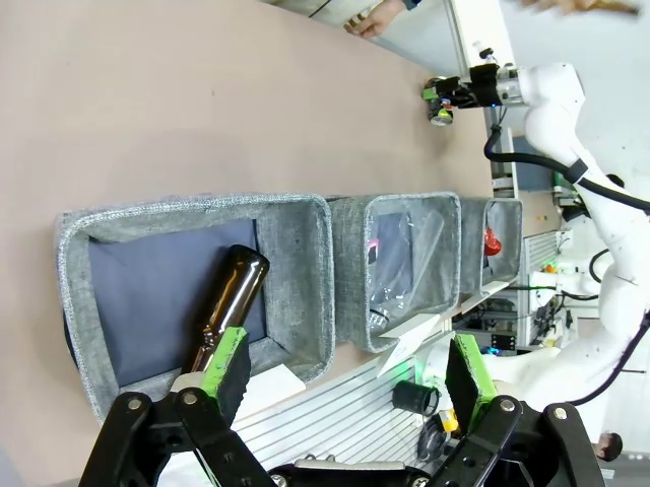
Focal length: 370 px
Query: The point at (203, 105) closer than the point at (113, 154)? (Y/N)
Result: N
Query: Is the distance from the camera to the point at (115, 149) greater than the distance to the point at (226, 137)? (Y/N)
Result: N
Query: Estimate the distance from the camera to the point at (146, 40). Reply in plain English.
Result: In this image, the depth of the point at (146, 40) is roughly 36.8 cm.
